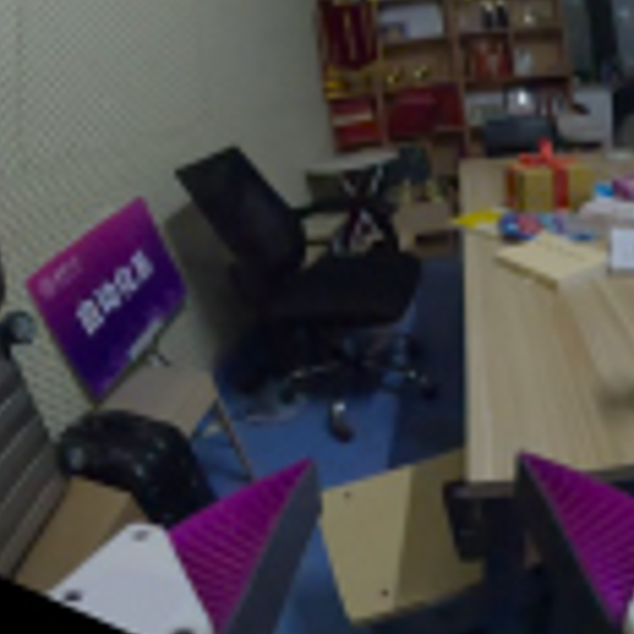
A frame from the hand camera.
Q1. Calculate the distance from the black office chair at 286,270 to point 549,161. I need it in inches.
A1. around 41 in

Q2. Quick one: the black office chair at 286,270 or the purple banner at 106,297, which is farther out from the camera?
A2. the black office chair

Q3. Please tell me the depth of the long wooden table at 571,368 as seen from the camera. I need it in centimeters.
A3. around 52 cm

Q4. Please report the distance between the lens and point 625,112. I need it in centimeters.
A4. around 283 cm

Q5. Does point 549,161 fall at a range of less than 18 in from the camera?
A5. no

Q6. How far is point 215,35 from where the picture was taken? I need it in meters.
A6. around 1.88 m

